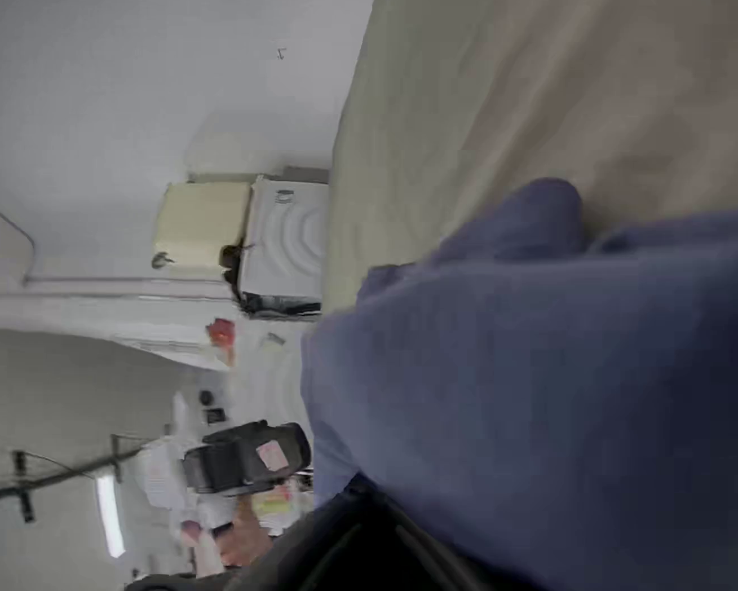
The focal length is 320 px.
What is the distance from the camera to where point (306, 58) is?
0.910m

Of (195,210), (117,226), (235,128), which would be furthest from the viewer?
(117,226)

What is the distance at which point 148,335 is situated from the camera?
2165 millimetres

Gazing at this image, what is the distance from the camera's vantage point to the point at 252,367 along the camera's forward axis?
112.5 cm

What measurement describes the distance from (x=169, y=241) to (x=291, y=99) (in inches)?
32.66

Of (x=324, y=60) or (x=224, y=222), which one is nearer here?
(x=324, y=60)

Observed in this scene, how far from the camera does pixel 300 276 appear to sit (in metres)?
1.264

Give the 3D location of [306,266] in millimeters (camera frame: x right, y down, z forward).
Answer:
(-253, -120, 1283)

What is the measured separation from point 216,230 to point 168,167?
499 millimetres

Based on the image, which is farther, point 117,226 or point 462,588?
point 117,226

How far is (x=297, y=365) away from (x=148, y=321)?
1489 mm

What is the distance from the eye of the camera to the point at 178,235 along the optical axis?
1.330 meters

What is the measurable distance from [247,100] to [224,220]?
22.14 inches

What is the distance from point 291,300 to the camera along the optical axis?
4.182 feet

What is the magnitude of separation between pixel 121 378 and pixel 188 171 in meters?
2.370

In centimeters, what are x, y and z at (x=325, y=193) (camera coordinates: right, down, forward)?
(-20.2, -47.0, 142.1)

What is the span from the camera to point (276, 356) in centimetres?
115.4

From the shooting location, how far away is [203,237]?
134.9cm

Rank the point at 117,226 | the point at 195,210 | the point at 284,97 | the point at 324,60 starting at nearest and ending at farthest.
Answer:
the point at 324,60 < the point at 284,97 < the point at 195,210 < the point at 117,226

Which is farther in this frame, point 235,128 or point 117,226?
point 117,226

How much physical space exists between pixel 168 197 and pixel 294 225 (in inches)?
28.33

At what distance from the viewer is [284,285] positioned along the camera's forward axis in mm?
1241

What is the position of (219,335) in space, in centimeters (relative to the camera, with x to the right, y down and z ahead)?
(-59.5, 14.8, 118.0)
